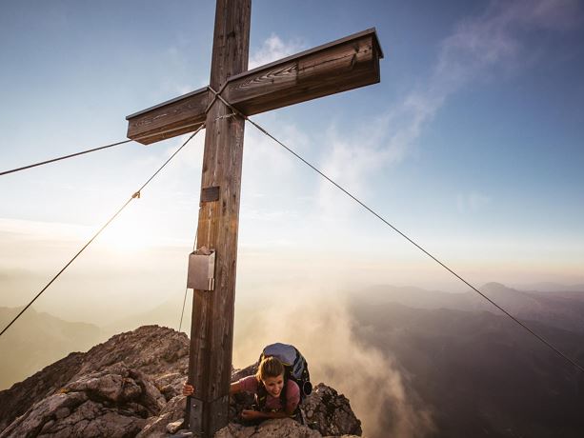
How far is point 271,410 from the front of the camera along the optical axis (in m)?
3.33

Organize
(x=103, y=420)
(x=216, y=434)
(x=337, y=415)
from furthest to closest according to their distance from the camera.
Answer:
(x=337, y=415) → (x=103, y=420) → (x=216, y=434)

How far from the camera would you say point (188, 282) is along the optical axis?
2.78 metres

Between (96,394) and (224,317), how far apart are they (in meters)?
2.44

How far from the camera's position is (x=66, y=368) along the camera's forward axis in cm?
693

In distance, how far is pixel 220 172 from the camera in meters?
2.98

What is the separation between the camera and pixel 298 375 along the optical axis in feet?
12.8

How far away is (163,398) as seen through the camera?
4126 millimetres

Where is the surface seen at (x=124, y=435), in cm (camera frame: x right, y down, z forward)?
(-202, 260, 310)

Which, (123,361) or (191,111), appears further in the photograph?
(123,361)

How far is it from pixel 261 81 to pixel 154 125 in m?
1.72

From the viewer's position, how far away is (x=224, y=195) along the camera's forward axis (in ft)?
9.65

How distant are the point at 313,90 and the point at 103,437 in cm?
465

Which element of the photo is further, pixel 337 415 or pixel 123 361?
pixel 123 361

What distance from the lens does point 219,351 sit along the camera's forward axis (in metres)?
2.80

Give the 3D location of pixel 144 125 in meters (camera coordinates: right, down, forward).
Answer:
(-2.09, -1.33, 3.65)

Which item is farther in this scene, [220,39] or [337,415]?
[337,415]

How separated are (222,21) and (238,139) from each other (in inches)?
64.3

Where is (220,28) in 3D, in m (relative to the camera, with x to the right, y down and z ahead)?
(-0.93, -2.47, 3.38)

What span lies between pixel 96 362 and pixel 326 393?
20.7ft

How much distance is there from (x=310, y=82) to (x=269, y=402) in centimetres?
384

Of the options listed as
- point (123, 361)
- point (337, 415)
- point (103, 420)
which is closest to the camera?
point (103, 420)

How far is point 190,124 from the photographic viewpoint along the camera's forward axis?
11.4 feet
